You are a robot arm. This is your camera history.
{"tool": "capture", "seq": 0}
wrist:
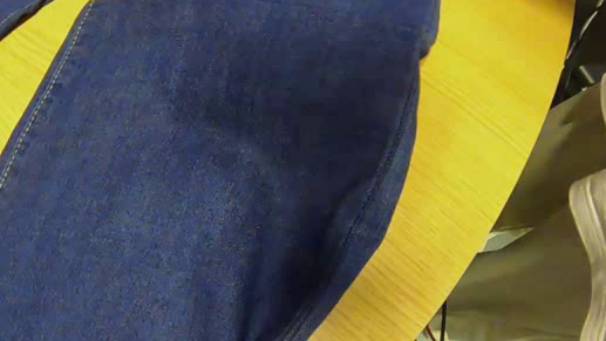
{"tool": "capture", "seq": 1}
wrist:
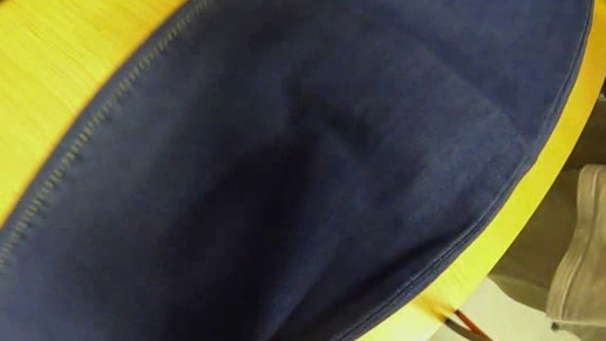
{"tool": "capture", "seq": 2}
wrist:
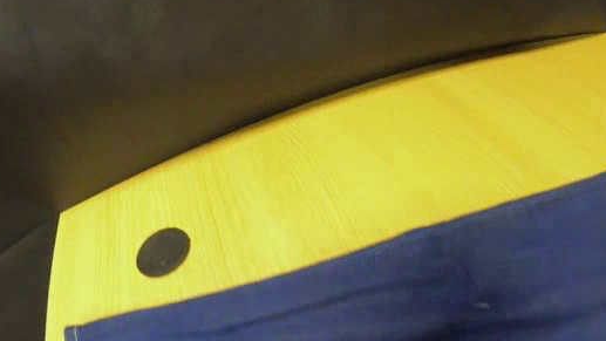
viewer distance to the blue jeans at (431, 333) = 19 cm
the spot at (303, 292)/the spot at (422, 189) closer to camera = The spot at (303, 292)
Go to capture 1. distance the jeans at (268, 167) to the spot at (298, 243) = 4 cm
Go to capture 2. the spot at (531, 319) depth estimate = 19 cm
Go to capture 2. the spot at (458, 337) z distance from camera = 19 cm
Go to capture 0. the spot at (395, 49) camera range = 18 cm
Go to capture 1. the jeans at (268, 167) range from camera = 18 cm
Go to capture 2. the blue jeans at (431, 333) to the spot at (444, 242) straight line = 7 cm
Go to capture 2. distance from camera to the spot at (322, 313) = 21 cm
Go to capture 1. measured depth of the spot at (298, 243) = 17 cm
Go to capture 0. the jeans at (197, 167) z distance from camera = 15 cm
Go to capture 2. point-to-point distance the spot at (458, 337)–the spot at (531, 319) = 5 cm
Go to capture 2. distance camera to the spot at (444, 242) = 24 cm
